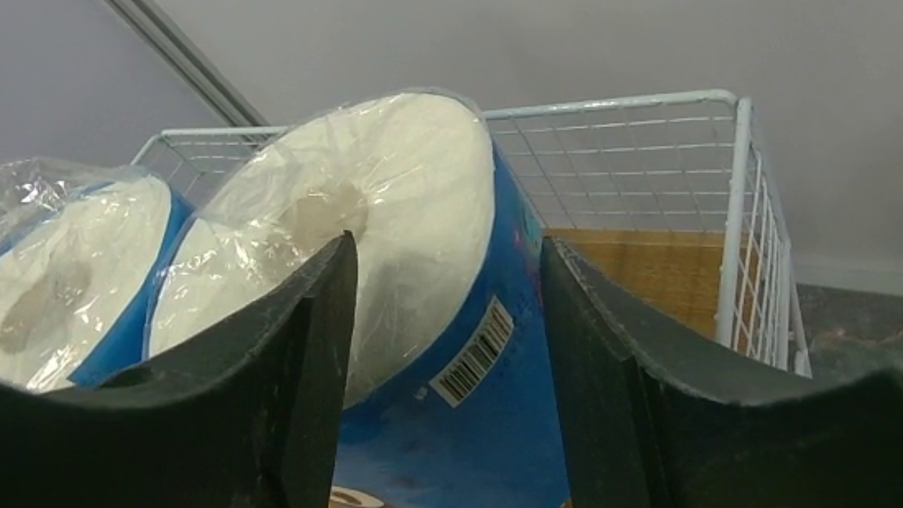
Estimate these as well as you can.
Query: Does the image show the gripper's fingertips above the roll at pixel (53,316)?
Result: yes
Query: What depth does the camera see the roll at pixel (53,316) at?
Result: 0.192 metres
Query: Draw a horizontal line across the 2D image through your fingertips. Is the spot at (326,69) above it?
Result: yes
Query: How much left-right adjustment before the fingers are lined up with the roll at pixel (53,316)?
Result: 0.120 metres left
